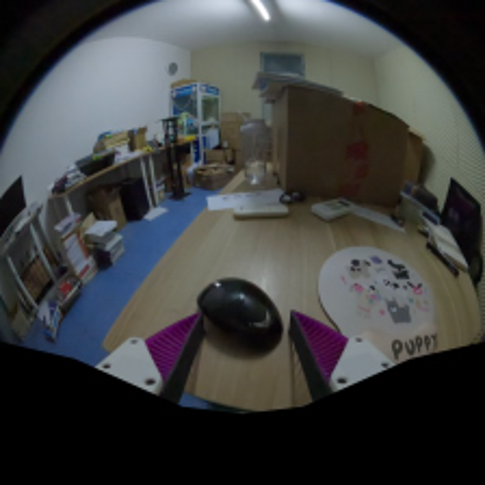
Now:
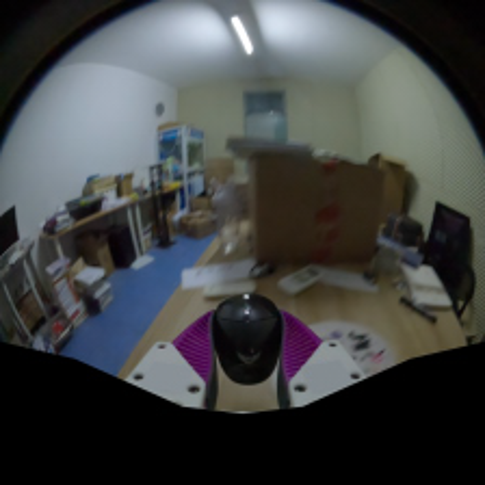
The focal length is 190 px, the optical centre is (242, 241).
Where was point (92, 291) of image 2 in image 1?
[102, 244]
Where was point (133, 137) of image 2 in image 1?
[145, 95]
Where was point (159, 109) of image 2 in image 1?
[171, 68]
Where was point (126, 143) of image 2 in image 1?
[139, 101]
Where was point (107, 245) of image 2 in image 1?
[119, 198]
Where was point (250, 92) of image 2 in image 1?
[267, 53]
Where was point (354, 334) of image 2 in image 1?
[392, 262]
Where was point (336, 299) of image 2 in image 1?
[370, 230]
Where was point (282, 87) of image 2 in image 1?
[301, 51]
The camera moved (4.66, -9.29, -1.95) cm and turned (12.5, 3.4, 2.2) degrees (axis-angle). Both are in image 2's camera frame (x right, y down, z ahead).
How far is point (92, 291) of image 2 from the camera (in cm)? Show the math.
Match in image 1: (102, 244)
Lens distortion: too large to triangulate
Depth by eye ≈ 116.1 cm
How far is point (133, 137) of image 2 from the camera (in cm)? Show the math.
Match in image 1: (145, 95)
Lens distortion: too large to triangulate
Depth by eye ≈ 240.6 cm
